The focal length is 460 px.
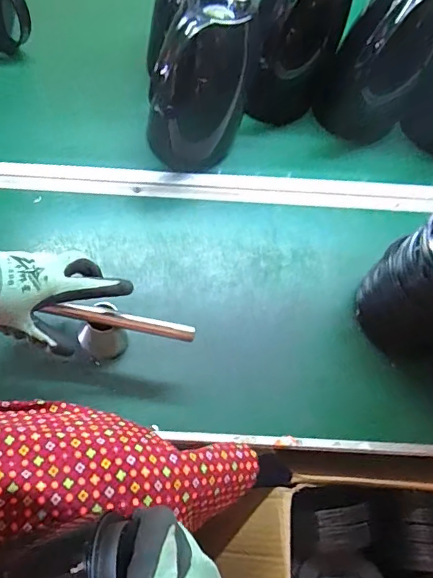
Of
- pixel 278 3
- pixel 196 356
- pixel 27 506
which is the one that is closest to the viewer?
pixel 27 506

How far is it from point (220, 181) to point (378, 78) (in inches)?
10.59

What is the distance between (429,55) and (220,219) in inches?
13.82

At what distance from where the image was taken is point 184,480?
0.40m

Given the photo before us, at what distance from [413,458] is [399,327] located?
0.15 m

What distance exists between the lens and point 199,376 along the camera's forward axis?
55.5 cm

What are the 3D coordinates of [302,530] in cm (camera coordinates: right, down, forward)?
(9.1, 28.2, 54.6)

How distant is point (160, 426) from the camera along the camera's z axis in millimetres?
510

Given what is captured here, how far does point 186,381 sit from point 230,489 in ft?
0.46

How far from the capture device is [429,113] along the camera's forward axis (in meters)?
0.78

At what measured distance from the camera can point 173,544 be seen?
0.27 metres

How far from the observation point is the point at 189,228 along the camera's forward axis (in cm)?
65.0

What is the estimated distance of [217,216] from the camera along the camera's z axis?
668mm

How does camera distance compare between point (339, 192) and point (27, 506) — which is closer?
point (27, 506)

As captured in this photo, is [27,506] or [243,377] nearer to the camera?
[27,506]

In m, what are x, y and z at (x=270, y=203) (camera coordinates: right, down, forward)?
(0.061, -0.113, 0.699)

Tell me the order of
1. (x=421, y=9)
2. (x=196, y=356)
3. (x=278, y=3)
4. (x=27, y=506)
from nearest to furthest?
1. (x=27, y=506)
2. (x=196, y=356)
3. (x=278, y=3)
4. (x=421, y=9)

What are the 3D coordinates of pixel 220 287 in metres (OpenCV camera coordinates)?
(-0.006, 0.003, 0.617)

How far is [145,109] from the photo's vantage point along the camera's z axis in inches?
29.13

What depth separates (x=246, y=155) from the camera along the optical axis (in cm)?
74.8

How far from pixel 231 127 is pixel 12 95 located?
1.120ft

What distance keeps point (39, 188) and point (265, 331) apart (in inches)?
14.22

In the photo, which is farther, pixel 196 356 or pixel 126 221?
pixel 126 221
